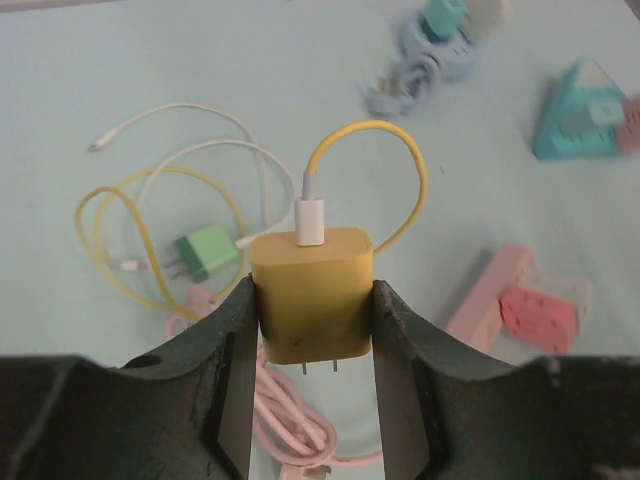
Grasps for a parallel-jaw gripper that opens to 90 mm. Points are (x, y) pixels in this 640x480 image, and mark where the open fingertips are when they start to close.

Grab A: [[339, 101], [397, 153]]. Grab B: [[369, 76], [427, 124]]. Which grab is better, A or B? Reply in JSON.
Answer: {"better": "B", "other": "misses"}

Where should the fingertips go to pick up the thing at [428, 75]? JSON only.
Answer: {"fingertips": [[366, 89], [438, 86]]}

